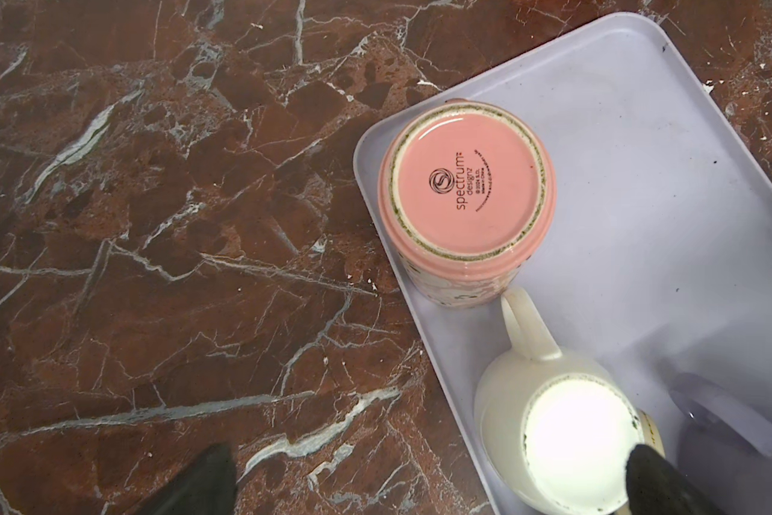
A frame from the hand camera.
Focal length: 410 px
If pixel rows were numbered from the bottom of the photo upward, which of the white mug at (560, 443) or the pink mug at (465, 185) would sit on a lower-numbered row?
the white mug
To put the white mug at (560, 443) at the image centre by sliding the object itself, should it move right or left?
left
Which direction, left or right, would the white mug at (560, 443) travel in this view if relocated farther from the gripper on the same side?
right
